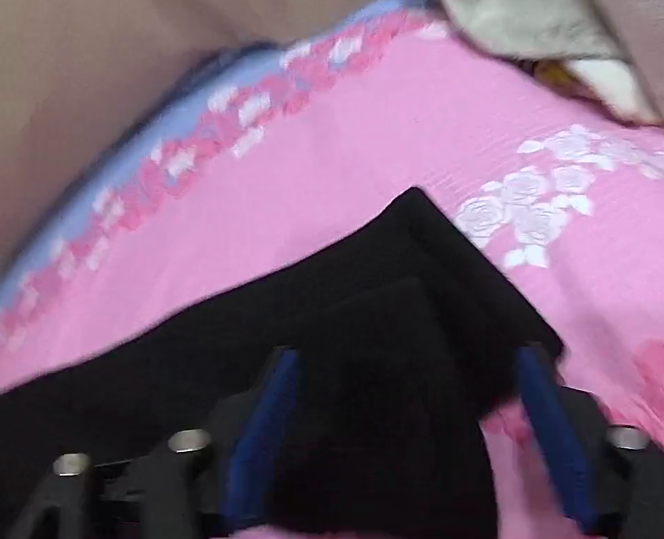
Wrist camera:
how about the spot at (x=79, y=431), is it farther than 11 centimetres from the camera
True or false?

true

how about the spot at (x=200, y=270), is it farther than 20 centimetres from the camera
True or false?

true

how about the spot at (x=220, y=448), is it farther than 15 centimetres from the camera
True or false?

false

